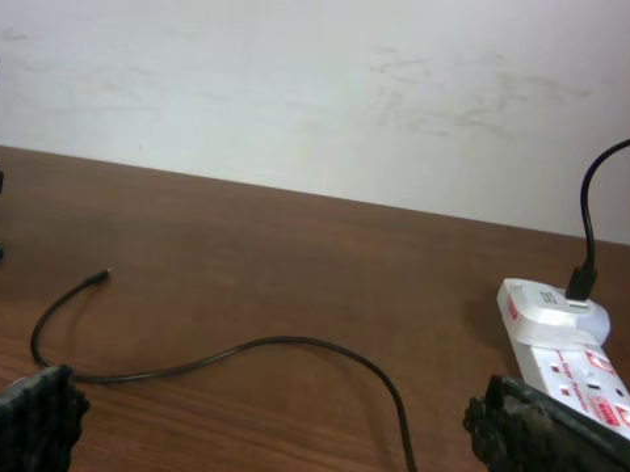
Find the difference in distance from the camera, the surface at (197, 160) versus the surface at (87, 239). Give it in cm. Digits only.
17.9

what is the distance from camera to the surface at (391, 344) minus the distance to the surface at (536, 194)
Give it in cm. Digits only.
-22.2

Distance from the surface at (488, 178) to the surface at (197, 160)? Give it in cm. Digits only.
41.6

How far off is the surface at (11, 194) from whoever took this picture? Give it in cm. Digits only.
52.3

